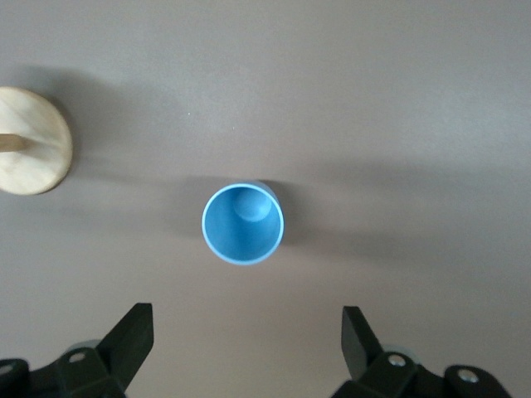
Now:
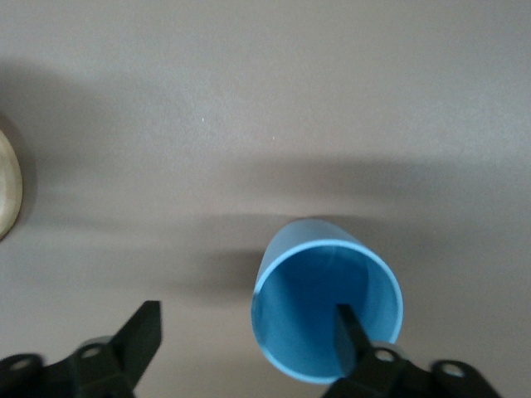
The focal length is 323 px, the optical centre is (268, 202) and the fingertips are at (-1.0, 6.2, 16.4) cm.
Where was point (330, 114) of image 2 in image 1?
[272, 113]
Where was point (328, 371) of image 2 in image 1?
[246, 257]
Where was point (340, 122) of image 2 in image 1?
[278, 118]
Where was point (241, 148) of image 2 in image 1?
[213, 133]
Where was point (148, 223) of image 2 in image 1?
[151, 178]
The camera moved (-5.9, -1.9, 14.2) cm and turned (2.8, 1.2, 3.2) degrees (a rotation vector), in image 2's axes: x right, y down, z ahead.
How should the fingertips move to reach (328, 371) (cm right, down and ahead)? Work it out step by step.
Match in image 1: (246, 257)
Lens distortion: small
With the camera's turn undone = (246, 257) rotated by (-2.8, -1.2, -3.2) degrees = (243, 275)
Shift in y = 275 − 371 = -96 px
Pixels from centre = 275 − 202 = 73 px
Depth = (focal length × move down − pixels from centre × move ahead) / shift = (323 × (-1.9) − 73 × 14.2) / (-96) = (-613.7 − 1036.6) / (-96) = -1650.3 / (-96) = 17.2 cm
Right of the camera = (x − centre x) × depth / focal length = (328 − 268) × 17.2 / 323 = 3.2 cm
Down from the camera = (y − centre y) × depth / focal length = (371 − 202) × 17.2 / 323 = 9.0 cm
From the fingertips = (right, down, depth) − fingertips = (3.2, 9.0, 17.2) − (-1.0, 6.2, 16.4) = (4.2, 2.8, 0.8) cm
Between the fingers? no
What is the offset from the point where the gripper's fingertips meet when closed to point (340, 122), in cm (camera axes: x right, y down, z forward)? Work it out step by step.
Match in image 1: (278, 118)
Lens distortion: small
With the camera's turn undone = (278, 118) rotated by (-2.8, -1.2, -3.2) degrees = (267, 134)
Shift in x = 267 − 340 = -73 px
Pixels from centre = 267 − 268 = -1 px
Depth = (focal length × move right − pixels from centre × move ahead) / shift = (323 × (-5.9) − (-1) × 14.2) / (-73) = (-1905.7 − (-14.2)) / (-73) = -1891.5 / (-73) = 25.9 cm
Right of the camera = (x − centre x) × depth / focal length = (340 − 268) × 25.9 / 323 = 5.8 cm
Down from the camera = (y − centre y) × depth / focal length = (122 − 202) × 25.9 / 323 = -6.4 cm
From the fingertips = (right, down, depth) − fingertips = (5.8, -6.4, 25.9) − (-1.0, 6.2, 16.4) = (6.8, -12.6, 9.5) cm
Between the fingers? no
